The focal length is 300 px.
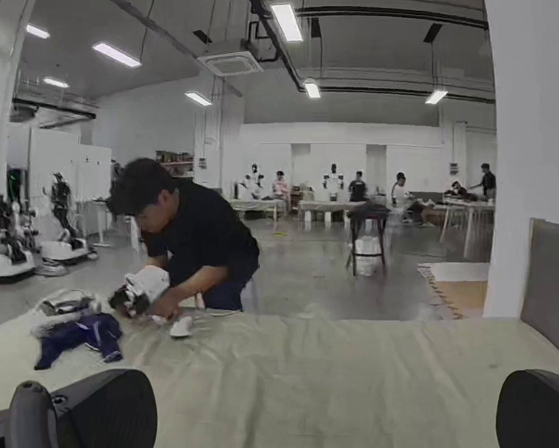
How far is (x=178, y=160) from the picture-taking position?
8.529 m

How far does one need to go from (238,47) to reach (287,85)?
3.233 m

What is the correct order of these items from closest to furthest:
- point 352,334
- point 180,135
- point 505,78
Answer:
point 352,334 < point 505,78 < point 180,135

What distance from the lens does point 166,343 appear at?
86.2cm

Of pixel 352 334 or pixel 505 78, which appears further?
pixel 505 78

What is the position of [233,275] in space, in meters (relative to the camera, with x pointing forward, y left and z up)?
(1.328, 0.208, -0.227)

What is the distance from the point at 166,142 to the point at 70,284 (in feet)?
21.690

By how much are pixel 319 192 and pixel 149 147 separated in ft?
17.612

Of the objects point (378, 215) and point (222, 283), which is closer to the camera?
point (222, 283)

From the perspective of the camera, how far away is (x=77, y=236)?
3.712 m

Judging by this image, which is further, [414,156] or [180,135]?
[180,135]

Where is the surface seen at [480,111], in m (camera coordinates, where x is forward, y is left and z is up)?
(6.828, -5.519, 3.249)

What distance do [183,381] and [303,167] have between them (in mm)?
7529

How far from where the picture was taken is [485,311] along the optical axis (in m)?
1.323

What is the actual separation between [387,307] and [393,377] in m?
1.786

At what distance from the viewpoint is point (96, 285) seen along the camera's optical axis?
9.410 feet

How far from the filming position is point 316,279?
3168 mm

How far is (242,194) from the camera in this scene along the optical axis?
8225 millimetres

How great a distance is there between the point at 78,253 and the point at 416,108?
27.152ft

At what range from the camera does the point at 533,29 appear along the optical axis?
0.763m

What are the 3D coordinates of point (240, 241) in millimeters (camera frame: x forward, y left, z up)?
(1392, 180, -78)

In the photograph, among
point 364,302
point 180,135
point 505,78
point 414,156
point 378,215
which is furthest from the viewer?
point 180,135

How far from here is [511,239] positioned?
3.622 feet
